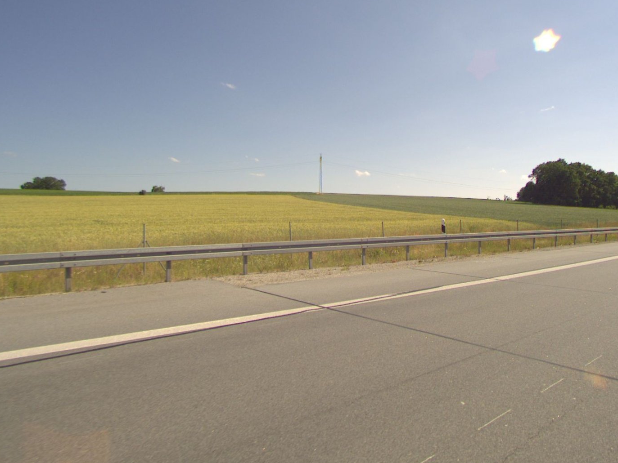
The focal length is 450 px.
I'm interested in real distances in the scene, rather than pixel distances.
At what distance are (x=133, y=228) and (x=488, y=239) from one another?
21.0 m

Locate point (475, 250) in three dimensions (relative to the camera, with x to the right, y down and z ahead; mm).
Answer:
(7060, 779, 18605)

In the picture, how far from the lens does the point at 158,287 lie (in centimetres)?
899

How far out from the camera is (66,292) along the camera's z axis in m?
8.83

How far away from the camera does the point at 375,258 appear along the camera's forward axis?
600 inches

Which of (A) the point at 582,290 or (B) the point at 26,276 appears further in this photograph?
(B) the point at 26,276

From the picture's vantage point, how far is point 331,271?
1152 centimetres

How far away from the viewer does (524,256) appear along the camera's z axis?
14802mm

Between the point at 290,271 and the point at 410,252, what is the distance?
6.58 meters

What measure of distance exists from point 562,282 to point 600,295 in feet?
5.01

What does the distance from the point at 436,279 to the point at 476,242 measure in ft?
39.1

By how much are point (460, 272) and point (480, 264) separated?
6.36 ft

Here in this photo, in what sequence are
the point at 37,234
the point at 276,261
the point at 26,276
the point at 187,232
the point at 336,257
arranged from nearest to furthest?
the point at 26,276
the point at 276,261
the point at 336,257
the point at 37,234
the point at 187,232

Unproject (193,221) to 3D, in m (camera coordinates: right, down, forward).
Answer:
(-8.82, -0.76, 34.80)

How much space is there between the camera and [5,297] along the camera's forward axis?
868 centimetres

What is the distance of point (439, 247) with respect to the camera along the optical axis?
18835 mm

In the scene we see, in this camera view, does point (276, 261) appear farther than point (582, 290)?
Yes

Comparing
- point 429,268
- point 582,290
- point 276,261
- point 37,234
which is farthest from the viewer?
point 37,234

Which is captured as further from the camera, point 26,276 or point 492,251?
point 492,251

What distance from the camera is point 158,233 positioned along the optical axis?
84.9 ft

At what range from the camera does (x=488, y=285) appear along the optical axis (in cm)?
910

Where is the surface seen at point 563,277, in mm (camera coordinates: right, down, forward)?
(5911, 1022, 10151)

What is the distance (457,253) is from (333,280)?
30.4ft
